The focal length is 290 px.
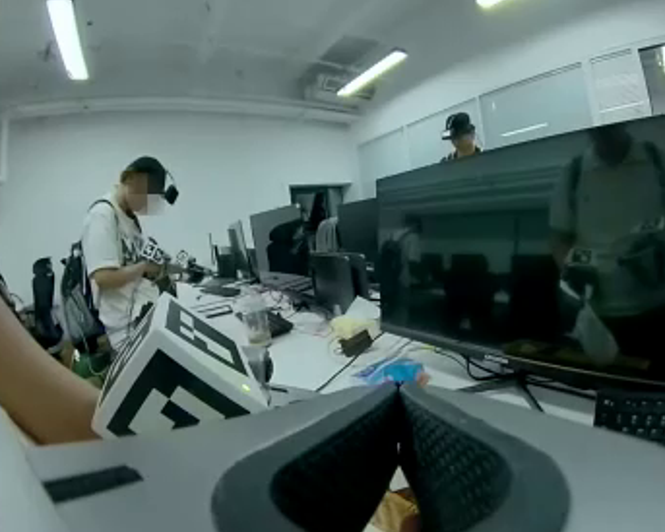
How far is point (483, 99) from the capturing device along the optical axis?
99.82 inches

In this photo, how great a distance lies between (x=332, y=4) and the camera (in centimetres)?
249.8

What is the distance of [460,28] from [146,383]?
3.869 metres

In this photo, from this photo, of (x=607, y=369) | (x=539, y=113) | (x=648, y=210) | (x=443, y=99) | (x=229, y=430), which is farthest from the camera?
(x=443, y=99)

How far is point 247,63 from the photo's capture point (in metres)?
3.451

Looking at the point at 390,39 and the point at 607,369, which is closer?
the point at 607,369

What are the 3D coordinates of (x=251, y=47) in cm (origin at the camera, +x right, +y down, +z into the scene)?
(-107.7, -249.9, 296.0)

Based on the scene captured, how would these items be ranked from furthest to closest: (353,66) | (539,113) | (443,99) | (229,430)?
(353,66) → (443,99) → (539,113) → (229,430)

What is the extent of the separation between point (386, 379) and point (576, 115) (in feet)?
9.142

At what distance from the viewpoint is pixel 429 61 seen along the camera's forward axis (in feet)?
9.679

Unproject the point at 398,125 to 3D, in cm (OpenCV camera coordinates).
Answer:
(84.6, -193.0, 365.6)

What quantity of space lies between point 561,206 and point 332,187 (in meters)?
4.717

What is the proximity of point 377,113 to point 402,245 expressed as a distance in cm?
404.5

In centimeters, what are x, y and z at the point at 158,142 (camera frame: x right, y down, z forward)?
(-233.6, -152.2, 352.1)

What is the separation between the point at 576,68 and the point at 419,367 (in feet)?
9.548

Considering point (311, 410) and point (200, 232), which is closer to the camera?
point (311, 410)

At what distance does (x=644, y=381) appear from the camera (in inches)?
9.21

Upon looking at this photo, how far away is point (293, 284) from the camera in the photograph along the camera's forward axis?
1.235m

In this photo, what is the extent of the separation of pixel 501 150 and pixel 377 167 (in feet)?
13.478

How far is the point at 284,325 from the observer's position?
1122 mm

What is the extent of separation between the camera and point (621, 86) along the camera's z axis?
137.1 centimetres

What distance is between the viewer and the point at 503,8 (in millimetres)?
1990

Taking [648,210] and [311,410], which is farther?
[648,210]
